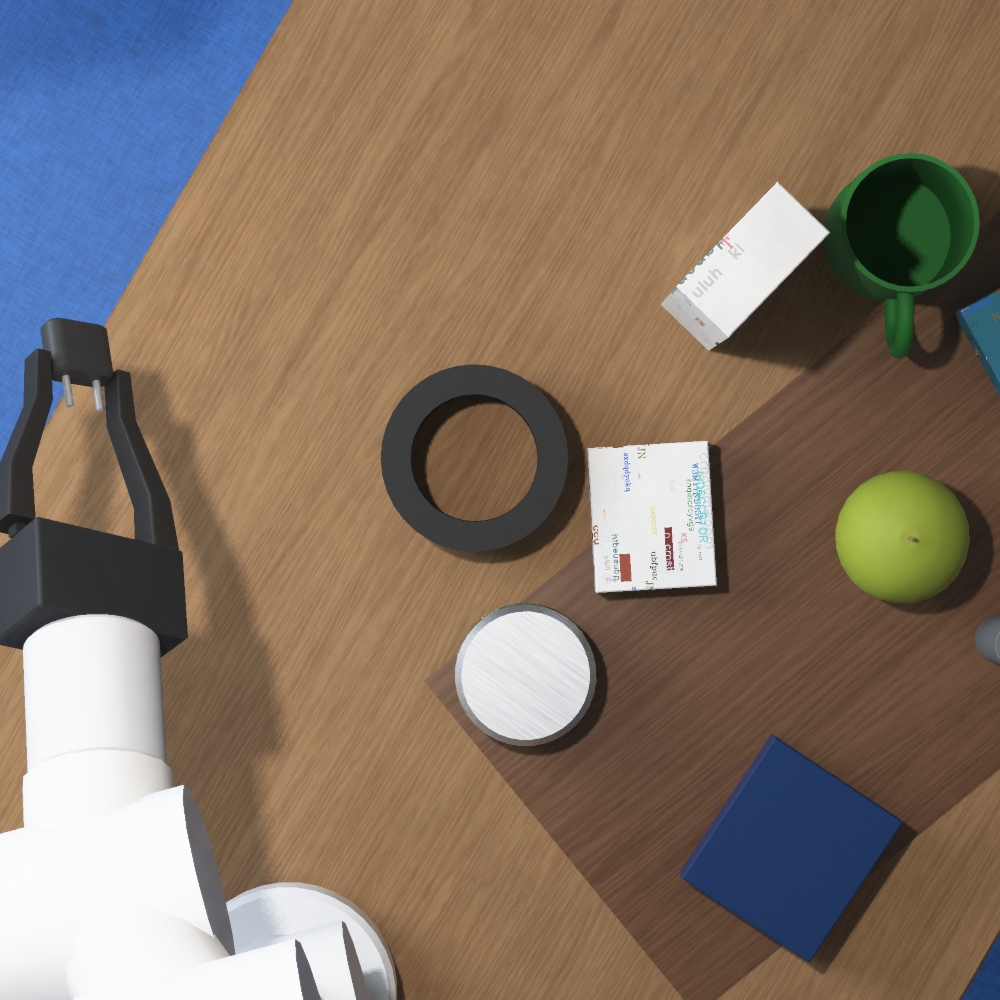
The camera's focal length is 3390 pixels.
* **point 980,129 camera distance:** 2.07 meters
* **point 48,101/the can near 525,674 closer to camera:** the can near 525,674
* **depth at the box near 790,848:** 2.04 meters
* **the can near 525,674 → point 628,301 length:** 0.24 meters
* **point 469,685 depth estimate:** 2.03 meters
* **closest between point 628,301 and point 32,23:** point 628,301
